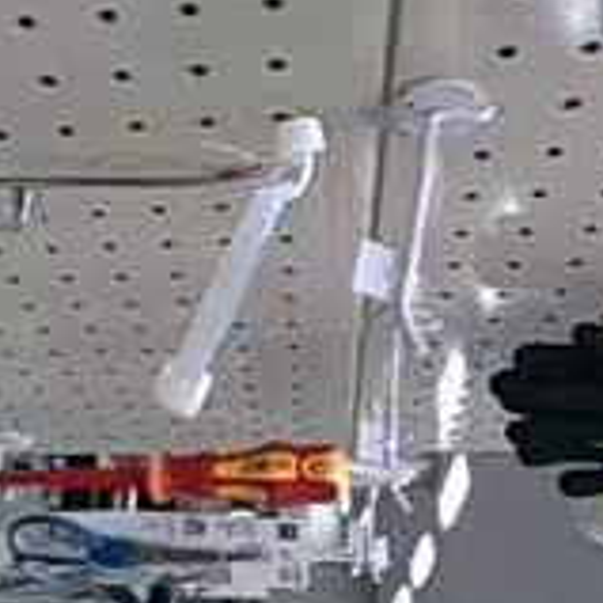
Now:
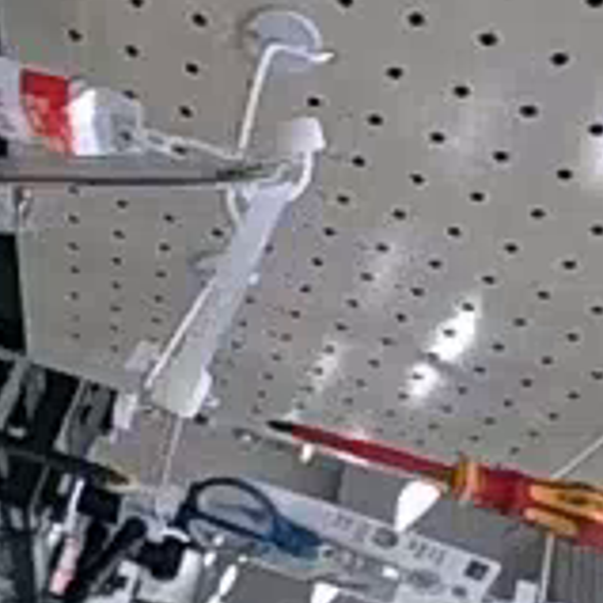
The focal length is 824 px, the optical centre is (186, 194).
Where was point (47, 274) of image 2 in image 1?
out of view
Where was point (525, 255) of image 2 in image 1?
[128, 247]
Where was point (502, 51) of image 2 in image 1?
out of view
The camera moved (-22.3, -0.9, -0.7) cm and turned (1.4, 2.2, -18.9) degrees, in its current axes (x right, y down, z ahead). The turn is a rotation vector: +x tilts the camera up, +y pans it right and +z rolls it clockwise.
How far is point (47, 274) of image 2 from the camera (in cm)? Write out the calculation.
Same point in image 1: out of view, so can't triangulate
Estimated depth ≈ 55.8 cm
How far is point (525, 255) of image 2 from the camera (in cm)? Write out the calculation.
Same point in image 1: (128, 247)
Lens distortion: small
Corrected for the turn = (128, 247) rotated by (-1.4, -2.2, 18.9) degrees = (79, 240)
Disparity in x = 79 - 525 = -446 px
Pixels from centre = 79 - 186 = -107 px
Depth = (focal length · move right - pixels from centre · move ahead) / disparity = (824 · (-22.3) - (-107) · (-0.7)) / (-446) = (-18375.2 - 74.9) / (-446) = -18450.1 / (-446) = 41.4 cm
